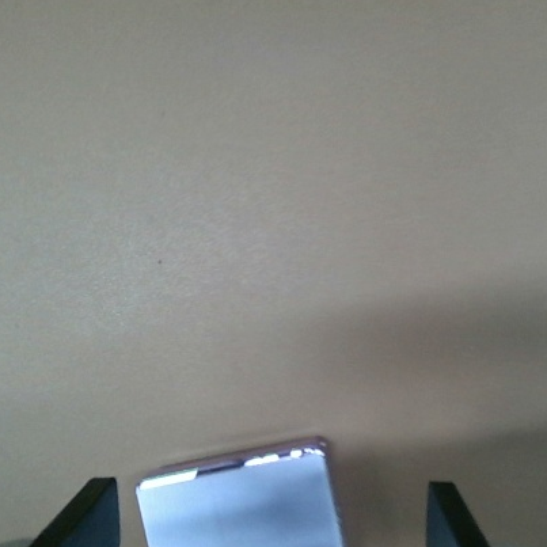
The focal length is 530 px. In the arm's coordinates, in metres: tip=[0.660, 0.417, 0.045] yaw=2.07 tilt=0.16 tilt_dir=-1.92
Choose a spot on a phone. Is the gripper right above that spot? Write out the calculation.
Phone: at (253, 531)
Where the gripper would land: (293, 459)
Offset right in the picture: about -0.016 m
Offset up in the picture: about -0.029 m
Picture right, in the arm's axes = (cos(yaw), sin(yaw)) = (cos(2.07), sin(2.07)) = (-0.479, 0.878)
Picture up, in the arm's axes = (-sin(yaw), cos(yaw)) = (-0.878, -0.479)
Move = offset right * picture right + offset up * picture up = -0.016 * (-0.479, 0.878) + (-0.029) * (-0.878, -0.479) = (0.033, 0.000) m
Goal = tip + move = (0.660, 0.417) + (0.033, 0.000) = (0.693, 0.417) m
Length of the move = sqrt(0.033^2 + 0.000^2) = 0.033 m
Lined up (within 0.02 m)? 0.033 >= 0.02, so no
